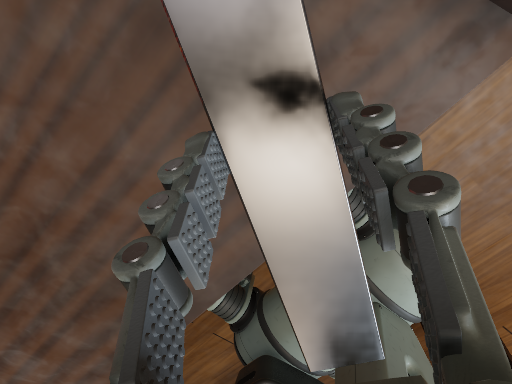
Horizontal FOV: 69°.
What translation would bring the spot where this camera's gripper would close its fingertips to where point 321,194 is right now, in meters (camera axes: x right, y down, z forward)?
(0.023, 0.015, 0.027)

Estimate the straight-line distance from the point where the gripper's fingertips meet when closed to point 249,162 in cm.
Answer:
2.2

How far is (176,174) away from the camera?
0.446 ft

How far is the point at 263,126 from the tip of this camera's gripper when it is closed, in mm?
18

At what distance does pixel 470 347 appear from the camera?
2.42 inches

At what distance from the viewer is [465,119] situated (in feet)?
4.090

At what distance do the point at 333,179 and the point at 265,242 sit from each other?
0.048 metres

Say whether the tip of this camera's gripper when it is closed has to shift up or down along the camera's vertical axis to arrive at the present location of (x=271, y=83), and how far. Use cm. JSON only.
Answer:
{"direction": "up", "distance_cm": 3.0}

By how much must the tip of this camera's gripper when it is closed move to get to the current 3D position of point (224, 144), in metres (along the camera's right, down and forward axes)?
(-0.022, -0.007, 0.015)

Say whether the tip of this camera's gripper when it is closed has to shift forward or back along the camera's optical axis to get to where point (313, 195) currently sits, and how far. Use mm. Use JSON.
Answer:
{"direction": "forward", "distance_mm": 28}

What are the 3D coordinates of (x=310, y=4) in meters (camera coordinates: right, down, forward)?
(0.044, -0.150, 0.298)

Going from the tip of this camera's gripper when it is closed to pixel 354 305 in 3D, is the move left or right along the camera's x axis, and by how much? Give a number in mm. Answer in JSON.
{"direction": "right", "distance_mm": 48}

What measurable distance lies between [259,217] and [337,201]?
0.126ft

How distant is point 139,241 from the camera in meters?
0.106

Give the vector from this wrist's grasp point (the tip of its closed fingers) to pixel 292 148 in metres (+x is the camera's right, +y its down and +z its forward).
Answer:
(0.008, -0.005, 0.016)

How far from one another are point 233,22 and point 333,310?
0.531 ft

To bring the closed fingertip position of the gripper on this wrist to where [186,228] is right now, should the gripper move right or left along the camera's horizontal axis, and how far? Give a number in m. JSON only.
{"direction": "left", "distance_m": 0.029}

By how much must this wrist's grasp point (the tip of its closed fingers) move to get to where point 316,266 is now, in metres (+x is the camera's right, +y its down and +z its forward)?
(0.024, 0.054, 0.050)

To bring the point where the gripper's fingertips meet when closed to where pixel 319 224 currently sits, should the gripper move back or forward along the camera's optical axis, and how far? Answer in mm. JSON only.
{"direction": "forward", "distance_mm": 36}

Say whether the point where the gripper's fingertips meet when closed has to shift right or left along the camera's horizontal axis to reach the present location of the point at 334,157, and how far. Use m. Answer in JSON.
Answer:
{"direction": "right", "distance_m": 0.027}
